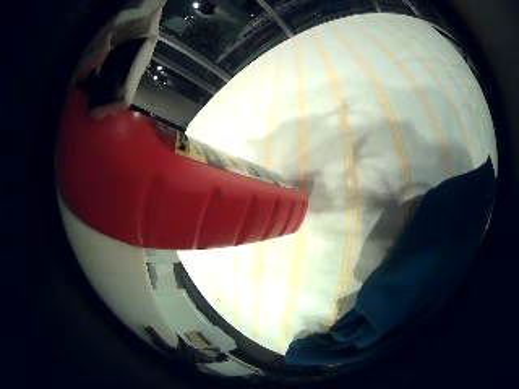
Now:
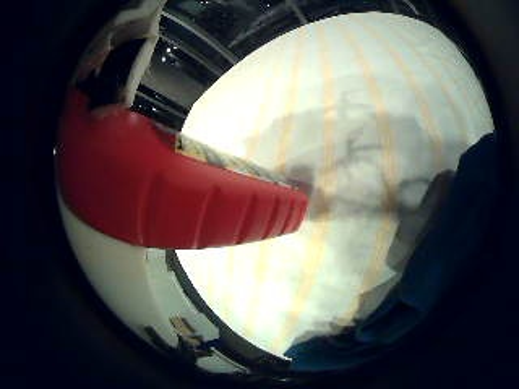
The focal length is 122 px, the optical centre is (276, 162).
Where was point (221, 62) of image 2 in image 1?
[211, 78]
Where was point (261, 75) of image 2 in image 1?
[247, 103]
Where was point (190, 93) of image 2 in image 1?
[185, 112]
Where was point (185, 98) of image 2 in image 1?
[181, 117]
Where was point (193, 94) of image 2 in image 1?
[188, 113]
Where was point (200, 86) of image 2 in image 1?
[194, 105]
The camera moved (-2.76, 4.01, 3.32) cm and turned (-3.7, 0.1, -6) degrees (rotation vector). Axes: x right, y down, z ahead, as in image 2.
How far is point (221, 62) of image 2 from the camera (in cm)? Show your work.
Same point in image 1: (211, 78)
Lens distortion: too large to triangulate
Estimated depth: about 202.4 cm
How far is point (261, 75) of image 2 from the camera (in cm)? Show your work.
Same point in image 1: (247, 103)
Lens distortion: too large to triangulate
Estimated depth: about 31.0 cm
